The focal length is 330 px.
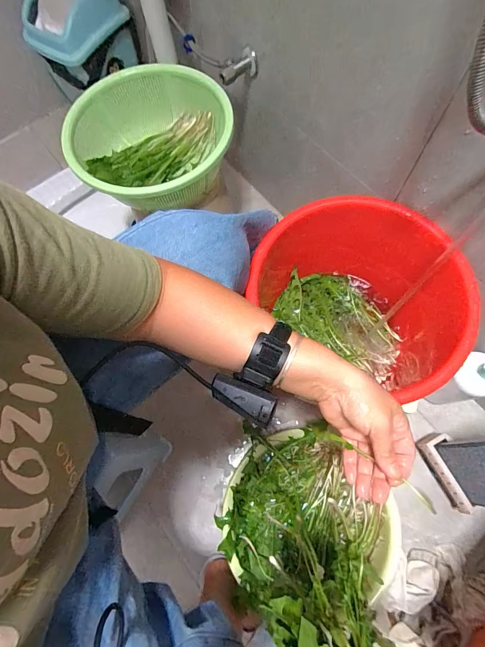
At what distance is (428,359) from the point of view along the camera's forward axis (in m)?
0.654

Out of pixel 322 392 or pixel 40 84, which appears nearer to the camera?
pixel 322 392

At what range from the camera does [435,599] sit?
633 mm

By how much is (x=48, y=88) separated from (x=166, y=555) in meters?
1.386

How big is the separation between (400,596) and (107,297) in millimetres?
789

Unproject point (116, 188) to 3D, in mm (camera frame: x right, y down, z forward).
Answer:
(-223, -240, 588)

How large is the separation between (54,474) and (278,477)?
0.491 m

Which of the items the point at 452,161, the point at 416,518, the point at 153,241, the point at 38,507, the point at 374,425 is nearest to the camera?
the point at 38,507

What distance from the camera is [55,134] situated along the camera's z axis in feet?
3.861

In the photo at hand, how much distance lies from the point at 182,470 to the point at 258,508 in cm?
20.1

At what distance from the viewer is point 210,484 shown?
73.6 cm

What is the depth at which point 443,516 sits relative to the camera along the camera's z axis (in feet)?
2.255

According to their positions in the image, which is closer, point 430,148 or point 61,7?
point 430,148

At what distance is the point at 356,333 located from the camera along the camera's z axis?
0.701m

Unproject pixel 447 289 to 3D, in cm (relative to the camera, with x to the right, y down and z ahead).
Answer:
(36.9, -6.0, 58.0)

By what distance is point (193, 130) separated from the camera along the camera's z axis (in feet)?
2.437

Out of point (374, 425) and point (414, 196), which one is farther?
point (414, 196)

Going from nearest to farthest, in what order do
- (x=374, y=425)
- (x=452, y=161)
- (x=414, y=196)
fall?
1. (x=374, y=425)
2. (x=452, y=161)
3. (x=414, y=196)

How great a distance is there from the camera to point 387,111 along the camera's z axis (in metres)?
0.502

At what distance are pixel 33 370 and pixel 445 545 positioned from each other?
83.7 centimetres

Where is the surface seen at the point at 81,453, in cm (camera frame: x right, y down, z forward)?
(-14.7, 11.8, 30.0)

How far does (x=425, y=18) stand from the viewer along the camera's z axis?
385 millimetres

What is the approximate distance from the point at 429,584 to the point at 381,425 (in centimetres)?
56.9
